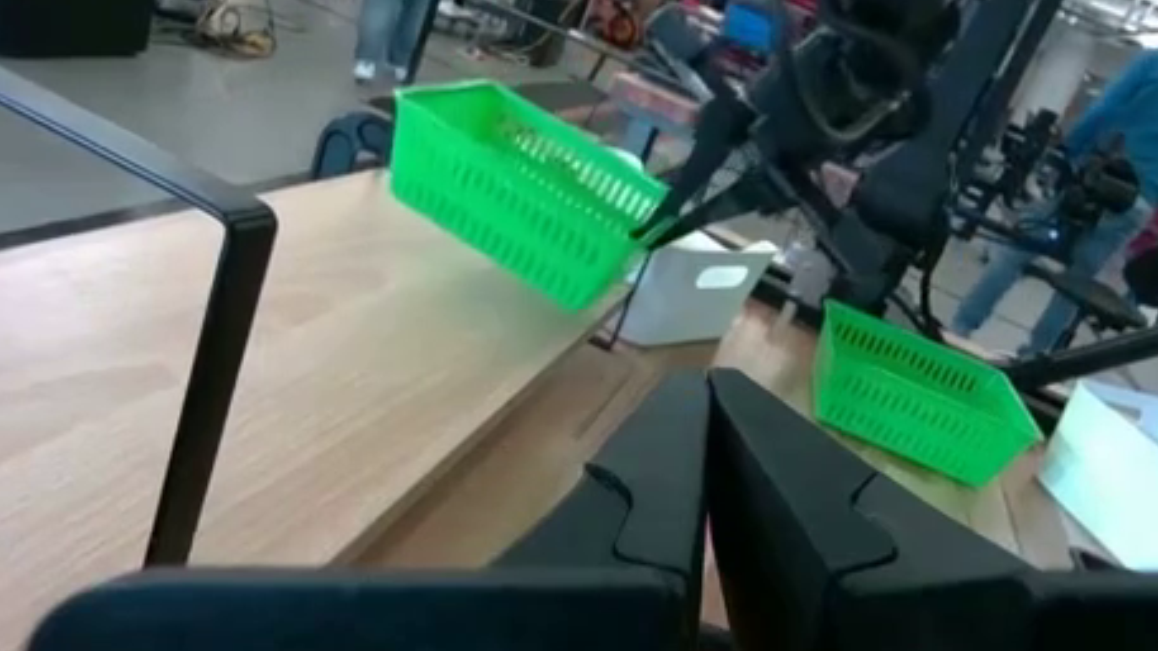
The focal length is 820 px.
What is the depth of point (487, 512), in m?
0.36
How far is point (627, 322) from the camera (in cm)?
56.8
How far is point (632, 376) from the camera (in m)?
0.53
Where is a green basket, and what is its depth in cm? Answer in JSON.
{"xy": [505, 173], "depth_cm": 44.6}
